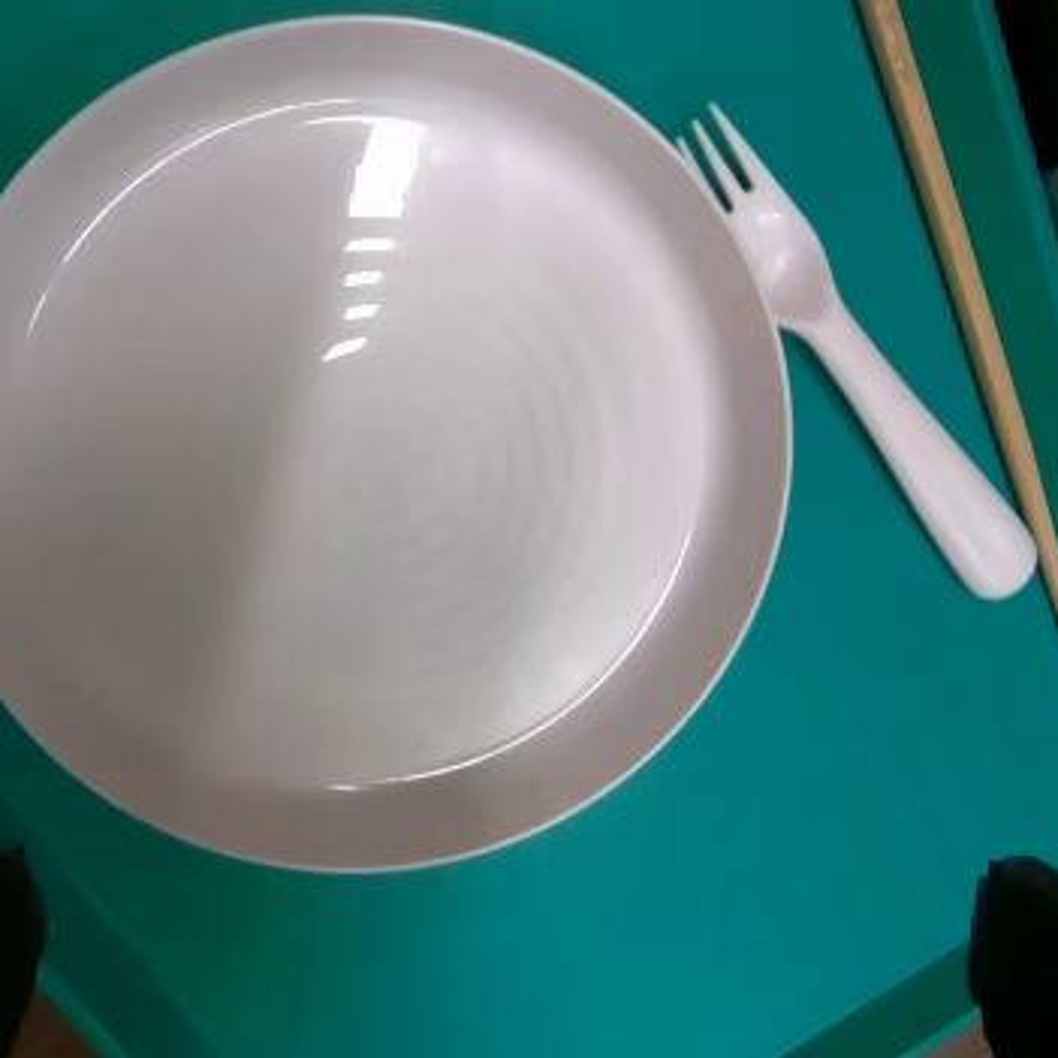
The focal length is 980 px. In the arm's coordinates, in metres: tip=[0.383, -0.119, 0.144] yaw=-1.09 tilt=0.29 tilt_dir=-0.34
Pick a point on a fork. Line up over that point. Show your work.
Fork: pixel (972, 522)
Going straight down, the gripper lands at: (373, 536)
Gap right in the image: about 0.159 m
Gap up in the image: about -0.003 m
Image right, in the arm's axes = (cos(yaw), sin(yaw)) = (cos(-1.09), sin(-1.09)) = (0.462, -0.887)
Image up, in the arm's axes = (-sin(yaw), cos(yaw)) = (0.887, 0.462)
Move = gap right * image right + gap up * image up = 0.159 * (0.462, -0.887) + (-0.003) * (0.887, 0.462) = (0.071, -0.142) m
New position = tip + move = (0.383, -0.119) + (0.071, -0.142) = (0.454, -0.261) m
Length of the move = sqrt(0.071^2 + (-0.142)^2) = 0.159 m
Lined up already (within 0.02 m)? 0.159 >= 0.02, so no
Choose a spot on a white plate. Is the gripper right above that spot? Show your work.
White plate: pixel (357, 420)
Going straight down, the gripper lands at: (373, 536)
Gap right in the image: about -0.003 m
Gap up in the image: about 0.027 m
Image right, in the arm's axes = (cos(yaw), sin(yaw)) = (cos(-1.09), sin(-1.09)) = (0.462, -0.887)
Image up, in the arm's axes = (-sin(yaw), cos(yaw)) = (0.887, 0.462)
Move = gap right * image right + gap up * image up = -0.003 * (0.462, -0.887) + 0.027 * (0.887, 0.462) = (0.023, 0.015) m
New position = tip + move = (0.383, -0.119) + (0.023, 0.015) = (0.406, -0.104) m
Length of the move = sqrt(0.023^2 + 0.015^2) = 0.027 m
Lined up (within 0.02 m)? 0.027 >= 0.02, so no
